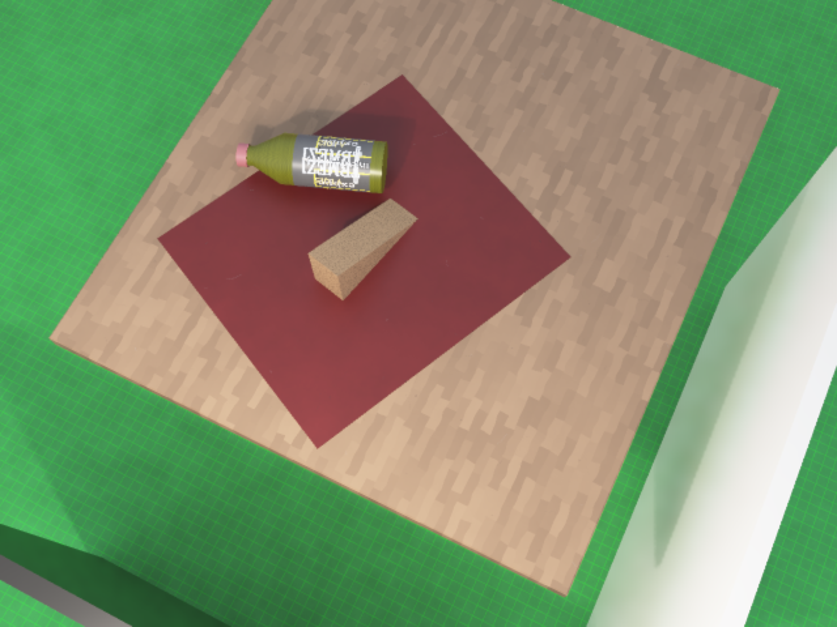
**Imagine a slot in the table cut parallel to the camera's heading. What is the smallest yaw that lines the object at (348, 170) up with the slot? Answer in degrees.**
~83°

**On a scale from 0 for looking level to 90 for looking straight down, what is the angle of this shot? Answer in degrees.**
~70°

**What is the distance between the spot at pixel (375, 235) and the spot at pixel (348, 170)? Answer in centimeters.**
~9.0 cm

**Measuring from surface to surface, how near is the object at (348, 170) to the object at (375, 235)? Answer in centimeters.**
~1.2 cm

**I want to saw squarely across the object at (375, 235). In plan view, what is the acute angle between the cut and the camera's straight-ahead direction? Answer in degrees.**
~50°

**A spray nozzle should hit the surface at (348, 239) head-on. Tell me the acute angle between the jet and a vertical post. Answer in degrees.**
~28°

